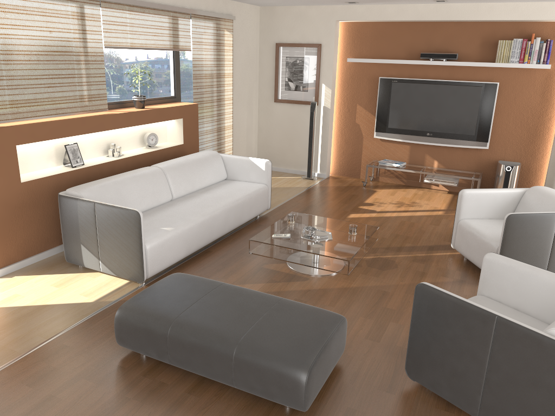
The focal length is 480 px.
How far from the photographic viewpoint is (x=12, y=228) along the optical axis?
4.02 meters

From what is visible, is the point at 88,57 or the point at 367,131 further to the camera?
the point at 367,131

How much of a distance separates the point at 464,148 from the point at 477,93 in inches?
30.3

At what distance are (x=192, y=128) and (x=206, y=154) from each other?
0.68 m

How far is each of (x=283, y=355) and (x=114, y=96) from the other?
152 inches

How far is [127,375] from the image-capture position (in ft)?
9.23

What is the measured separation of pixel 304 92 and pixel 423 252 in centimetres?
354

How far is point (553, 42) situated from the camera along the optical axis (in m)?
5.99

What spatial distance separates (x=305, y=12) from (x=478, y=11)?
2.36 m

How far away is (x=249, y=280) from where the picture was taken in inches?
159

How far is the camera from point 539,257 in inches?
157

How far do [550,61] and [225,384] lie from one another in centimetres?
578

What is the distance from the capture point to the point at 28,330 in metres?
3.23

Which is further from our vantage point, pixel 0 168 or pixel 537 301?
pixel 0 168

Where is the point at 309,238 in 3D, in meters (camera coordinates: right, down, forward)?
(0.28, 0.27, 4.17)

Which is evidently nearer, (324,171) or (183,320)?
(183,320)

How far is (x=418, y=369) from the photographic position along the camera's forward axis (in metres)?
2.72

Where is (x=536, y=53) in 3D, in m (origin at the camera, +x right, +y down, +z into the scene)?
(3.21, -1.91, 5.95)

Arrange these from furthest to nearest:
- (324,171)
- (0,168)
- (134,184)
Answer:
1. (324,171)
2. (134,184)
3. (0,168)

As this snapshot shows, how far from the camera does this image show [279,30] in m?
7.25

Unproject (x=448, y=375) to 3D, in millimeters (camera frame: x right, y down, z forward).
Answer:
(911, 891, 2561)

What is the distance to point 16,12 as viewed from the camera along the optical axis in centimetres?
384

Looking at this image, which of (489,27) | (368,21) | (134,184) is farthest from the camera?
(368,21)
